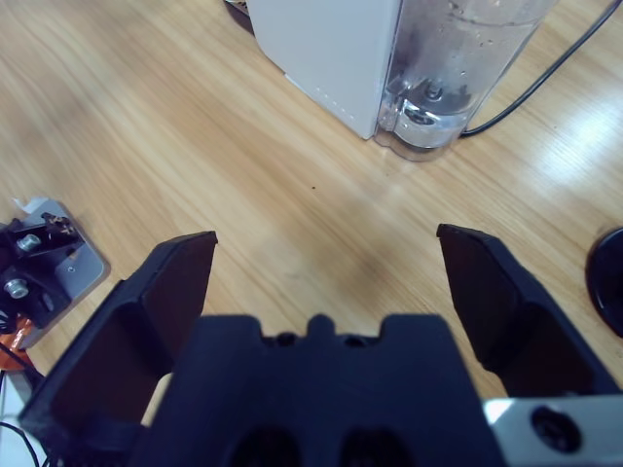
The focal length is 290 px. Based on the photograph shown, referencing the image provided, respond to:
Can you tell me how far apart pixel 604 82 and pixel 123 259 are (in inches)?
21.44

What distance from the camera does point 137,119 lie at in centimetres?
32.2

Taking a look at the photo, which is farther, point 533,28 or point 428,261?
point 428,261

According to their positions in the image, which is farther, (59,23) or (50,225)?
(59,23)

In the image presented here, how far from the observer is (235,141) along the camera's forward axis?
308 mm

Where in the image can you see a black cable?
[546, 78]

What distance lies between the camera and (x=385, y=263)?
0.268m

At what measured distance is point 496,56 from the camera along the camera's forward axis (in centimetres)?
17.4

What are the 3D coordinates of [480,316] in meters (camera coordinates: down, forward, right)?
(0.022, 0.092, 0.051)

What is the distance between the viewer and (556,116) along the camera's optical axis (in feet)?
0.979

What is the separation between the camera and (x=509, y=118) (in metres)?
0.300

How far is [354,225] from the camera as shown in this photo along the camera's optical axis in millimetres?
279

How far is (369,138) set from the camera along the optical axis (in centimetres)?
30.2

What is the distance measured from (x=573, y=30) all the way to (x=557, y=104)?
119mm

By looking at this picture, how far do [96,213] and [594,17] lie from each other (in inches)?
24.42

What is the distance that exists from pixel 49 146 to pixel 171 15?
0.220 meters

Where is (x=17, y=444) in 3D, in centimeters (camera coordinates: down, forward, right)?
(17.4, 23.7, -26.8)
